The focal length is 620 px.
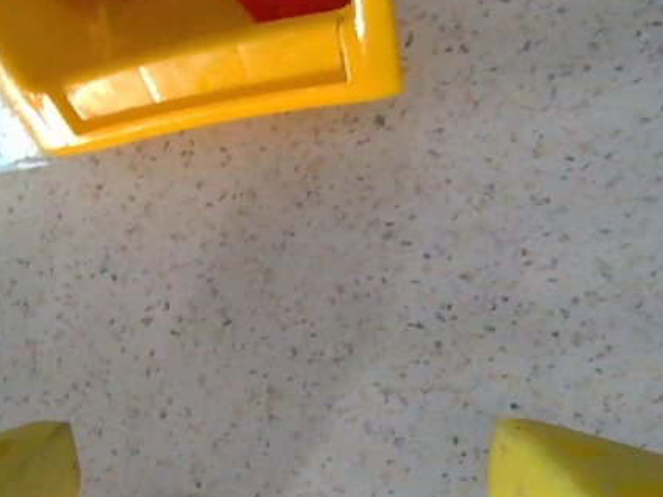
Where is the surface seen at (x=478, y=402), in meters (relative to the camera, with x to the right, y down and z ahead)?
(0.046, 0.048, 0.199)

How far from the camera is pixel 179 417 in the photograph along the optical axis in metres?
0.220

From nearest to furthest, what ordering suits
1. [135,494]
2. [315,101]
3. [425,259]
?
[315,101] → [425,259] → [135,494]

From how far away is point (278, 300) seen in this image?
21.3 cm

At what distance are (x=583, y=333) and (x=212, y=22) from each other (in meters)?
0.161

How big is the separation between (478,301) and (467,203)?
0.031m

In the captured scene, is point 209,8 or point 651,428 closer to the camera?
point 651,428

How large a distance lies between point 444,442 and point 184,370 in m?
0.092

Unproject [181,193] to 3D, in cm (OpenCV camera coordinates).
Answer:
(-5.5, -2.0, 22.1)

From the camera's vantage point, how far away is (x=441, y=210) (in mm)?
202

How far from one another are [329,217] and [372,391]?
2.33 inches

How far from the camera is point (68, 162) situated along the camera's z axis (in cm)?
23.1

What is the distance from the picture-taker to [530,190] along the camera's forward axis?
0.197m

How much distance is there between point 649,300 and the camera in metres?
0.190

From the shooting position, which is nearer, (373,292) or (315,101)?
(315,101)

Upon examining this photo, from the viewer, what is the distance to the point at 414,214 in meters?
0.204

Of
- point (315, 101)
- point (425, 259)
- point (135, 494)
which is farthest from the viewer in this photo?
point (135, 494)

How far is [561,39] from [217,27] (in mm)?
115

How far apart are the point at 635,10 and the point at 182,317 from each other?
0.583 ft

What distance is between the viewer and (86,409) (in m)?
0.228

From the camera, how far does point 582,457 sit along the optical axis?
8.0 cm

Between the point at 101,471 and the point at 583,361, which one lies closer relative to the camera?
the point at 583,361

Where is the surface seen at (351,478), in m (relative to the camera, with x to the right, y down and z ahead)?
(0.006, 0.076, 0.207)
